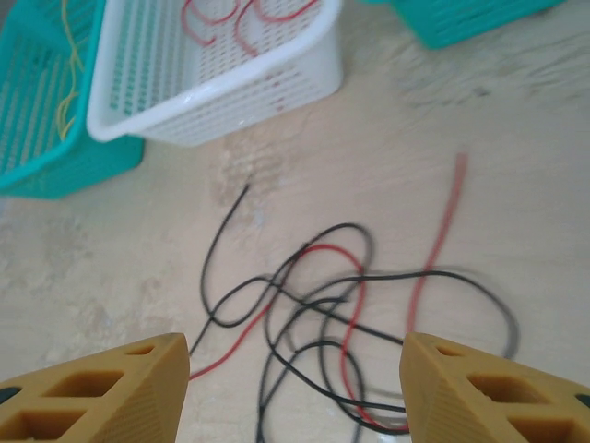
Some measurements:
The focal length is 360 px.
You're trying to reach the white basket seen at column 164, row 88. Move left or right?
Left.
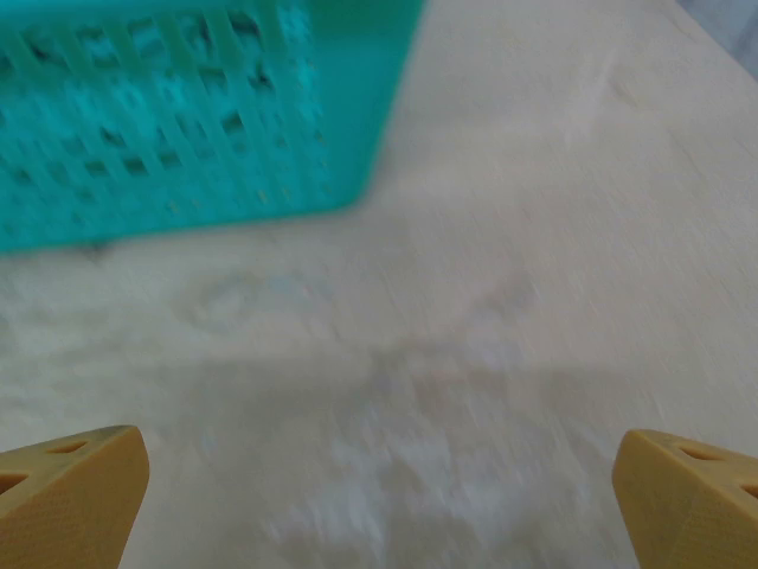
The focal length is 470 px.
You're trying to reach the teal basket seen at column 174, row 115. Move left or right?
Left.
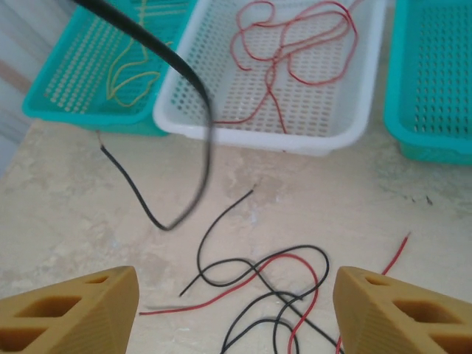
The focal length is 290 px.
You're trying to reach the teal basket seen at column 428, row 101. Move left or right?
Right.
